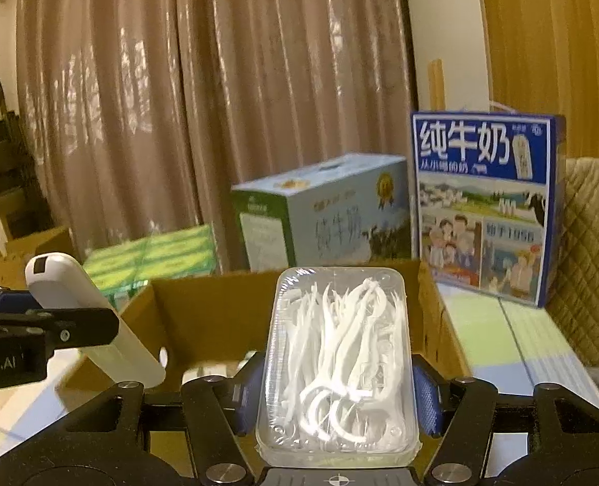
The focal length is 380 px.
Q: Could you estimate how far pixel (475, 398) is from the camera? No need to be exact.
A: 0.08 m
Q: Range to pixel (266, 110)? No need to be exact.
A: 1.46 m
Q: From this vantage point, how far off is pixel (100, 259)? No need to be exact.
A: 0.67 m
Q: Judge whether pixel (287, 18) lies more than 3 m away from the camera. (yes/no)
A: no
